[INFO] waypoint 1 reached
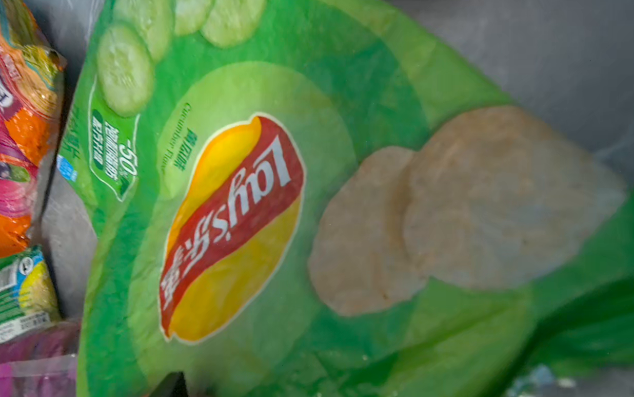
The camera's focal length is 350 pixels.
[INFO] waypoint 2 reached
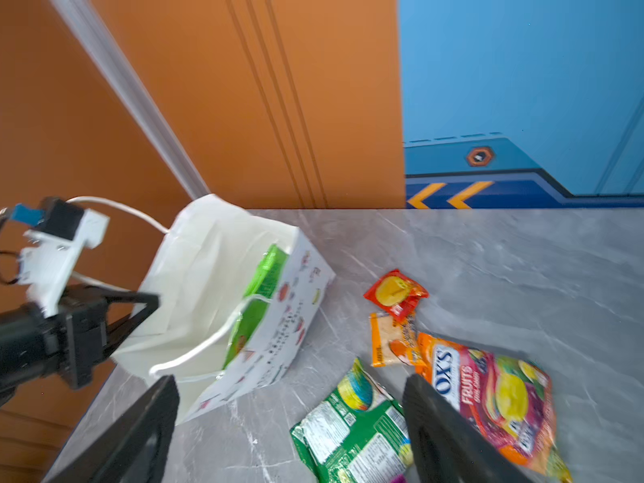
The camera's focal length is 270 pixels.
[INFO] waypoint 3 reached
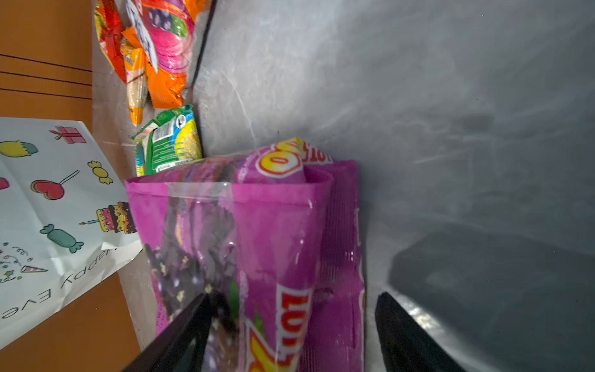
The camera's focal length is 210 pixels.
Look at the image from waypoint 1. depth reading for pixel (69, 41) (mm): 217
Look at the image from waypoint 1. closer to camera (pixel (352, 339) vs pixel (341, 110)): pixel (352, 339)
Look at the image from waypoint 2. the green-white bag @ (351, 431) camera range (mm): 395
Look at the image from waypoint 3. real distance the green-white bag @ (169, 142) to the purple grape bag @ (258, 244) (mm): 167
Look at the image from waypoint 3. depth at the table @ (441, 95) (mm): 82
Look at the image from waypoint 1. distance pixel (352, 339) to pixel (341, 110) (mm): 58
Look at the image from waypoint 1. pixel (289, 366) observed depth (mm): 83
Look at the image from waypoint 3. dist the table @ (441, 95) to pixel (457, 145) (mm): 19
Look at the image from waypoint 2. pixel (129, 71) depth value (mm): 587
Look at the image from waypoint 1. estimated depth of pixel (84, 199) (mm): 197
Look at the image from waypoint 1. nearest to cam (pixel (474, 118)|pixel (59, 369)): pixel (474, 118)
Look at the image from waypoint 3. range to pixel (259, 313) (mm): 77
